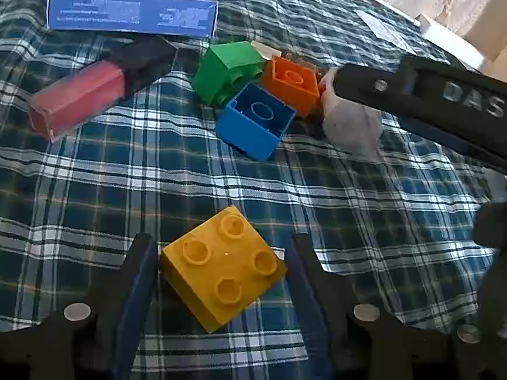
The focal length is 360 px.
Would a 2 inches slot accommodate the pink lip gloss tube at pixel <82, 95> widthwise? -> yes
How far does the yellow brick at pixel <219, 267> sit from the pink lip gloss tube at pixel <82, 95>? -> about 4.0 inches
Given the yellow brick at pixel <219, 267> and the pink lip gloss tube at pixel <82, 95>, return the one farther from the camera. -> the pink lip gloss tube
